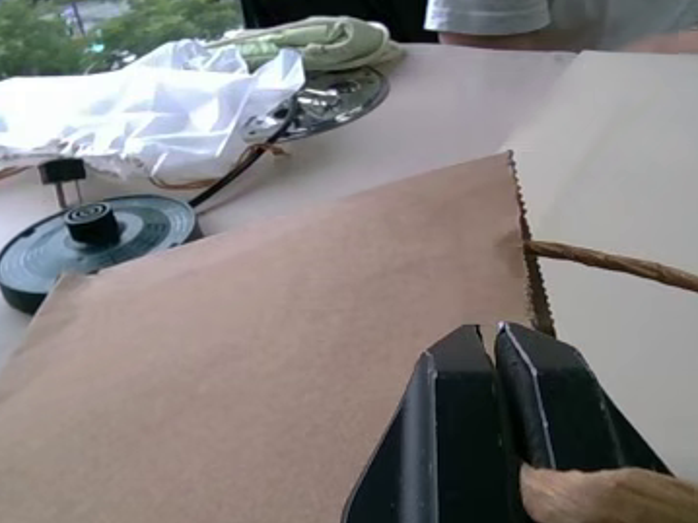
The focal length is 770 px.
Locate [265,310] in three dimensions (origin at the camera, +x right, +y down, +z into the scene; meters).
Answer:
(-0.017, 0.010, 0.165)

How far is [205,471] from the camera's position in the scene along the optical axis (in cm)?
13.1

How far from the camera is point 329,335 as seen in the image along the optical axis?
0.145m

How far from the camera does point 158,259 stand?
216 mm

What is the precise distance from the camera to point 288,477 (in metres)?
0.120

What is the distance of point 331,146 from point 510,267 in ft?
1.460

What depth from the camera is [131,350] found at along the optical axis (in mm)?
177

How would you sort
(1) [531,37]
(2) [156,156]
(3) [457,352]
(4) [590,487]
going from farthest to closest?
(1) [531,37] > (2) [156,156] > (3) [457,352] > (4) [590,487]

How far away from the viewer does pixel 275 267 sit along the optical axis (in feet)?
0.584

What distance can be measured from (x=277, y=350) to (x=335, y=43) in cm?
59.0

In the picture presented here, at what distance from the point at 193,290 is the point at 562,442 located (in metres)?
0.137

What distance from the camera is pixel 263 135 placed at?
55.7 cm

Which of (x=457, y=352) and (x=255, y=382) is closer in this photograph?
(x=457, y=352)

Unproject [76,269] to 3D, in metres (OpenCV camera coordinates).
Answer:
(-0.143, 0.005, 0.425)

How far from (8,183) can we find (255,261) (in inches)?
18.43

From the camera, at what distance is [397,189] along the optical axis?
0.178m

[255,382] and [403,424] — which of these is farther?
[255,382]

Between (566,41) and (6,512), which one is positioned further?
(566,41)

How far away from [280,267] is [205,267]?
0.096 ft

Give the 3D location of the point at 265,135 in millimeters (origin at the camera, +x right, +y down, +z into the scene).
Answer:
(-58, -88, 558)

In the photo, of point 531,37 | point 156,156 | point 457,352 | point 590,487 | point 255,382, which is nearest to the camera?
point 590,487

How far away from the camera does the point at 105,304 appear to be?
0.675 ft
